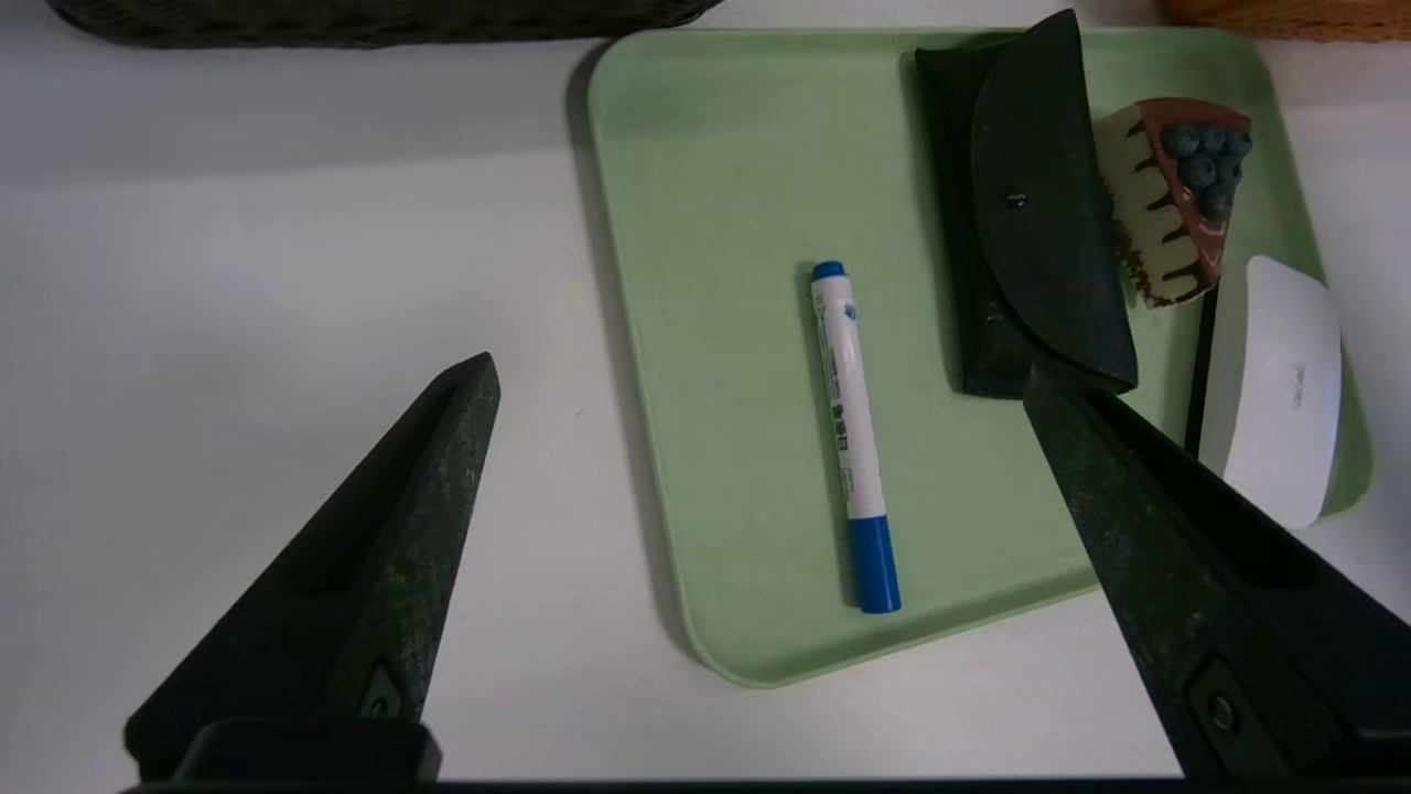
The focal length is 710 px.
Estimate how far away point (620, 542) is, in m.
0.273
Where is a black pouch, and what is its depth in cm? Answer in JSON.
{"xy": [1026, 211], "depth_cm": 30.4}
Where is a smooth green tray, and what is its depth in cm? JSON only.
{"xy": [756, 125], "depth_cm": 31.3}
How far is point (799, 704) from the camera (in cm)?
28.2
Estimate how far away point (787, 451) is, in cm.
29.4
